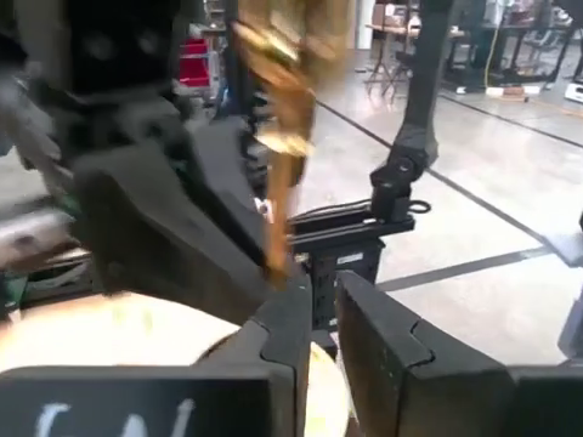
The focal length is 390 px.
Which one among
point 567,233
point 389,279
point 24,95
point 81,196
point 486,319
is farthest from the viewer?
point 389,279

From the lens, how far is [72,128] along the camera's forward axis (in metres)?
0.135

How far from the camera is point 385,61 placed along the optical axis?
201.62 inches

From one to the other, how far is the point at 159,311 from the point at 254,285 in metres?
0.411

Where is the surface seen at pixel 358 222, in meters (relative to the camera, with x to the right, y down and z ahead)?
(0.110, 0.007, 0.645)

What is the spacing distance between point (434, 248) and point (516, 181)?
4.083ft

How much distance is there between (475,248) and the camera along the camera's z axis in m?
2.087

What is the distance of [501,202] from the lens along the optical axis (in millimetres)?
2556

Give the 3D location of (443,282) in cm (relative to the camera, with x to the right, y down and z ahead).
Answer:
(71.4, 29.9, 183.7)

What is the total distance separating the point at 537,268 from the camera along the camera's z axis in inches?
76.28

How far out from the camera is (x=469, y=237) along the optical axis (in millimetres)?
2183

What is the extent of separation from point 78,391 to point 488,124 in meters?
4.585

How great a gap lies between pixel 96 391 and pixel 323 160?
10.336 ft

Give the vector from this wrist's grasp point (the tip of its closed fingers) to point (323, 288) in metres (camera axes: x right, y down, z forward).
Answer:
(0.042, 0.091, 0.517)

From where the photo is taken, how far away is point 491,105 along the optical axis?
4.661 metres

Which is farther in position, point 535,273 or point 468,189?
point 468,189

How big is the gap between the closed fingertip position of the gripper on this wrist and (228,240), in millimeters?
35

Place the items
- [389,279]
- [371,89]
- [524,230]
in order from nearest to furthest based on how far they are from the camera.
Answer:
1. [389,279]
2. [524,230]
3. [371,89]

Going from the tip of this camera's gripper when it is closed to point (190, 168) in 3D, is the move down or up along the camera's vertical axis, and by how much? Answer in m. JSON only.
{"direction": "up", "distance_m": 0.038}

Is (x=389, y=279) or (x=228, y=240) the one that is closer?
(x=228, y=240)

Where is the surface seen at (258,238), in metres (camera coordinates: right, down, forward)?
(-0.011, 0.006, 0.127)

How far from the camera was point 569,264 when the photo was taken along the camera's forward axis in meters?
0.706

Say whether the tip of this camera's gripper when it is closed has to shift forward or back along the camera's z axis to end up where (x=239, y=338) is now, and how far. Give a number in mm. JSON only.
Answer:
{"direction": "back", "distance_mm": 42}

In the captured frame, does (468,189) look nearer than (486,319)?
No

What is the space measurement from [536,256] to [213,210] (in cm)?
230.6

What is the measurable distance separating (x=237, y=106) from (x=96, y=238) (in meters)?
0.358

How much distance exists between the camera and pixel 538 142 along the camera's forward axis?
357.2cm
